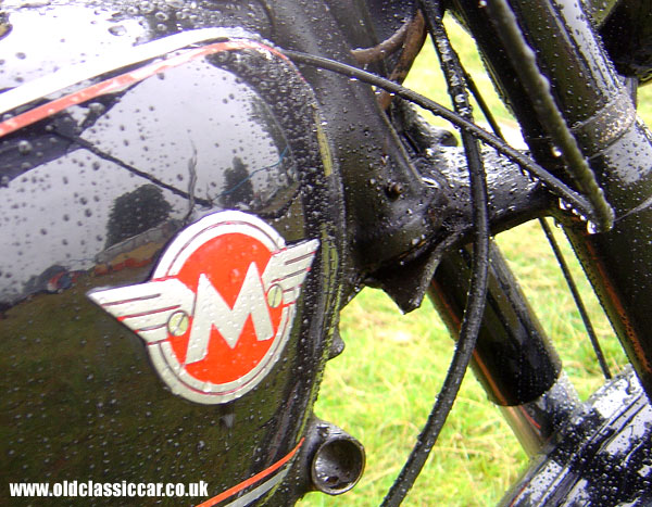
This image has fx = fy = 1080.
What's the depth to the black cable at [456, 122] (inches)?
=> I'd say 21.7 inches.
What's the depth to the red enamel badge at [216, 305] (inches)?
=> I'd say 20.0 inches.
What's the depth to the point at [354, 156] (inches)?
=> I'd say 23.0 inches.
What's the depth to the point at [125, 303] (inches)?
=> I'd say 19.2 inches.
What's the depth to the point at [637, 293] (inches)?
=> I'd say 22.9 inches.
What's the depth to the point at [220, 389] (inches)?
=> I'd say 20.4 inches.
